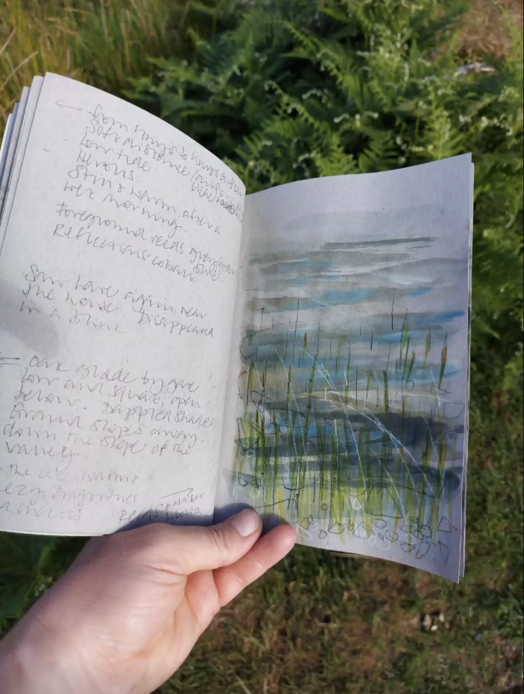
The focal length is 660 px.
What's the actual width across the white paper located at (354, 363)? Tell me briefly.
5.0 inches or so.
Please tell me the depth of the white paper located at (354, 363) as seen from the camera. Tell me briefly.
About 13.8 inches.
